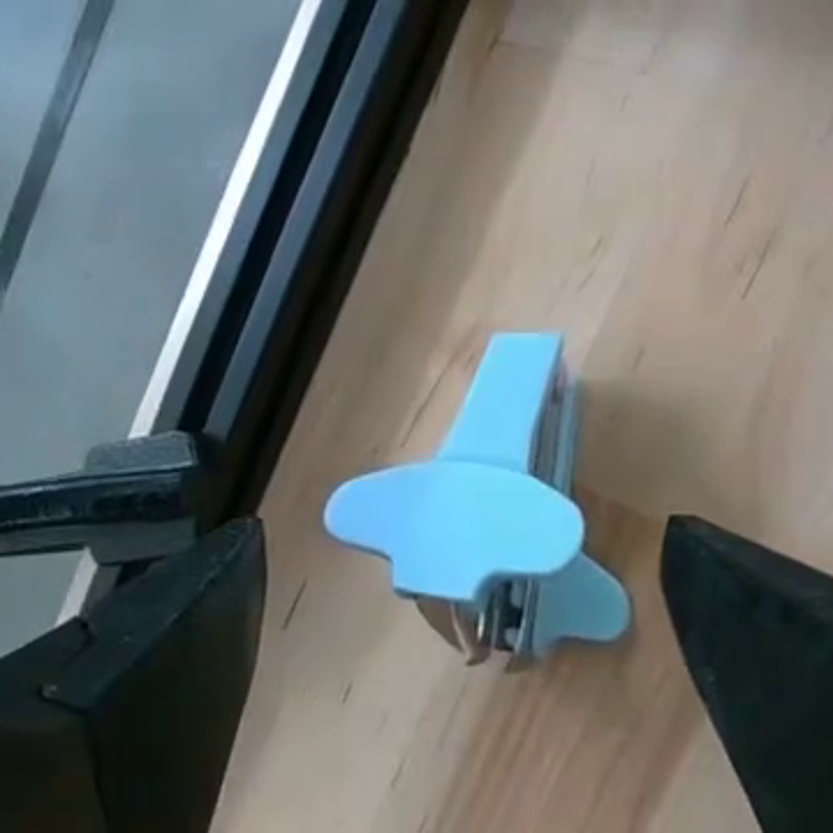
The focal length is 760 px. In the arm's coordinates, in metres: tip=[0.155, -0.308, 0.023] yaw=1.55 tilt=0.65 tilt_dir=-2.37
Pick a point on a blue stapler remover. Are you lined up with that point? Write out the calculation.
Blue stapler remover: pixel (487, 521)
Where the gripper would land if lowered straight down: (480, 544)
Gap right in the picture ≈ 0.005 m
Gap up in the picture ≈ 0.004 m
Picture right, in the arm's axes = (cos(yaw), sin(yaw)) = (cos(1.55), sin(1.55)) = (0.021, 1.000)
Picture up, in the arm's axes = (-sin(yaw), cos(yaw)) = (-1.000, 0.021)
Move = gap right × picture right + gap up × picture up = 0.005 × (0.021, 1.000) + 0.004 × (-1.000, 0.021) = (-0.004, 0.005) m
Target = tip + move = (0.155, -0.308) + (-0.004, 0.005) = (0.151, -0.303) m
Distance to move = √((-0.004)² + 0.005²) = 0.006 m
Lined up (within 0.02 m)? 0.006 < 0.02, so yes
